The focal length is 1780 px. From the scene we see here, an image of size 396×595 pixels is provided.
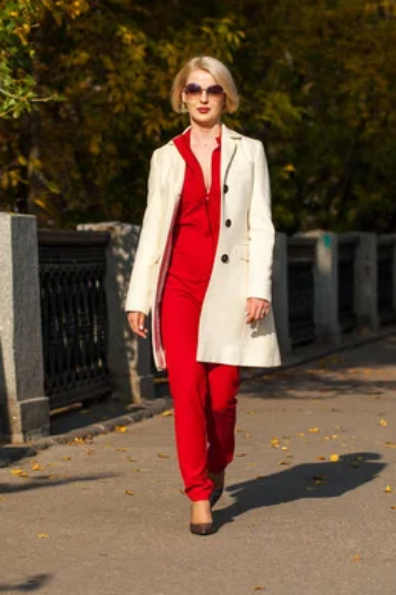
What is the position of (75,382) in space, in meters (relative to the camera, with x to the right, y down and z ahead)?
(-0.90, 0.63, 13.18)

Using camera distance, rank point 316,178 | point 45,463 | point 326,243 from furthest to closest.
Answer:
point 316,178 > point 326,243 > point 45,463

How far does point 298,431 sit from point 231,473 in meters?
2.23

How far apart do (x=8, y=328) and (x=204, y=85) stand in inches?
149

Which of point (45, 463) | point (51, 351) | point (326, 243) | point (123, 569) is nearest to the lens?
point (123, 569)

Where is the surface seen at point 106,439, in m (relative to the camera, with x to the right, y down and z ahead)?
(-0.61, 0.94, 11.86)

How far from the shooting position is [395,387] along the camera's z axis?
1592 cm

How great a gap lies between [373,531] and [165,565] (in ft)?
3.95

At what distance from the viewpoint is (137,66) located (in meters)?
17.7

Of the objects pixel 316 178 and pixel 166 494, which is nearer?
pixel 166 494

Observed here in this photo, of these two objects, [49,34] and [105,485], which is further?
[49,34]

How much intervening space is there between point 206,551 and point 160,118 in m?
11.2

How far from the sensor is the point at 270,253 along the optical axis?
7.87 meters

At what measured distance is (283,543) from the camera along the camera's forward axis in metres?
7.57

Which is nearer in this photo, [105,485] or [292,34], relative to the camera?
[105,485]

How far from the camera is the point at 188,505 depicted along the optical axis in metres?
8.73

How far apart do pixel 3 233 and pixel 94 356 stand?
2.68 m

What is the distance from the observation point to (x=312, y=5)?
79.2ft

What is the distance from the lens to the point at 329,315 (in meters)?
22.3

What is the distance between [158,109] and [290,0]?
5.48m

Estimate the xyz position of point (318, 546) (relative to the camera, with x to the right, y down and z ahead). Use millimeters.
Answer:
(506, 1047, 7483)

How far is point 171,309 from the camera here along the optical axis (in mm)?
7856

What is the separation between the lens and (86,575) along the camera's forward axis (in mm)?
6880
